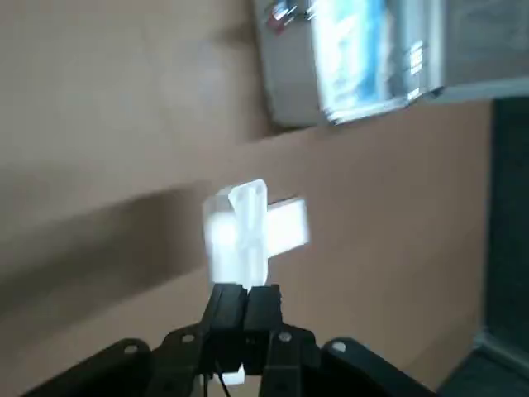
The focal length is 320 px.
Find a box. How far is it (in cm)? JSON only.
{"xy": [288, 227], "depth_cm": 46.2}
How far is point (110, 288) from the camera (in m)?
0.369
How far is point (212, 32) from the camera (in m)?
0.381
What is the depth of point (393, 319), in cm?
68.8
